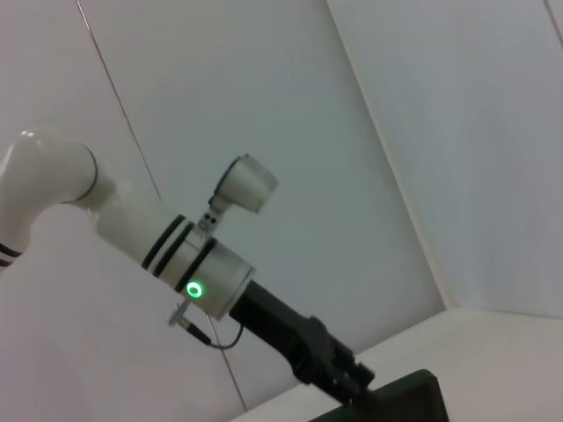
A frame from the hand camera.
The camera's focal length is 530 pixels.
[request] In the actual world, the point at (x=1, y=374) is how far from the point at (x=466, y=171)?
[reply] I get 738 mm.
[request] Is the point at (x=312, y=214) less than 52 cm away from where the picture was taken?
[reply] Nope
